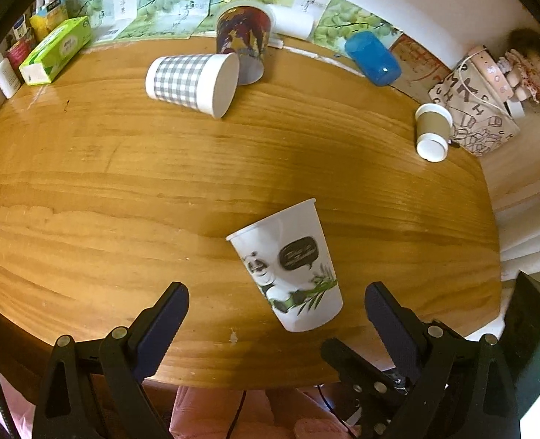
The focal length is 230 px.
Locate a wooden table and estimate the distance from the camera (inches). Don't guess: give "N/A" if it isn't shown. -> 89,181, 6.9 in
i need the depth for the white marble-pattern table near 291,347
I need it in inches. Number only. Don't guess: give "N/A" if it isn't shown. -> N/A
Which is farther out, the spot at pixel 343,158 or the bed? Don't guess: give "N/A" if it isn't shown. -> N/A
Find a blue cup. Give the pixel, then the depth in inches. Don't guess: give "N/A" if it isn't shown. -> 372,58, 11.6 in
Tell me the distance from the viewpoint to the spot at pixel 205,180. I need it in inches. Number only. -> 8.1
